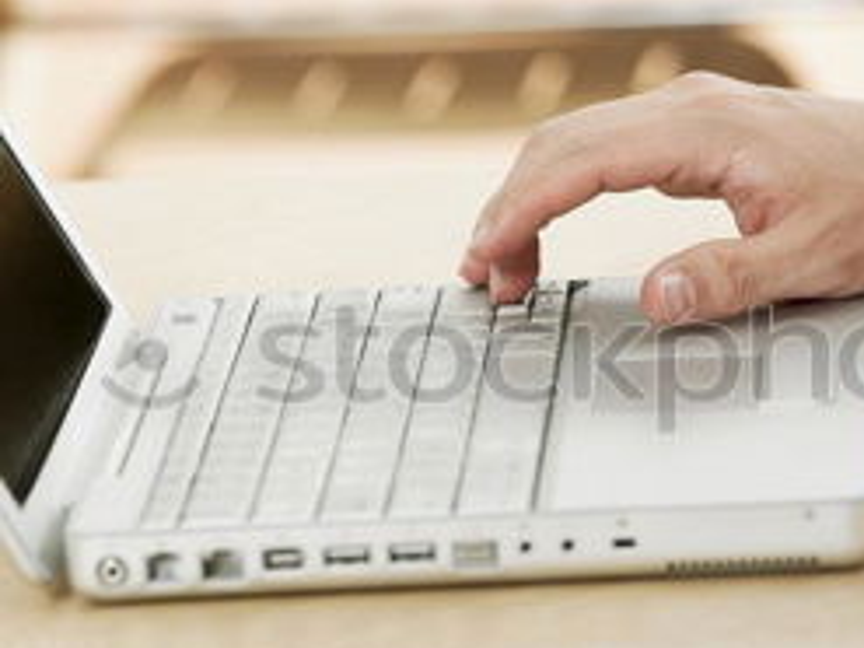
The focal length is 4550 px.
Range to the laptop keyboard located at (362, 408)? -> 1221 millimetres
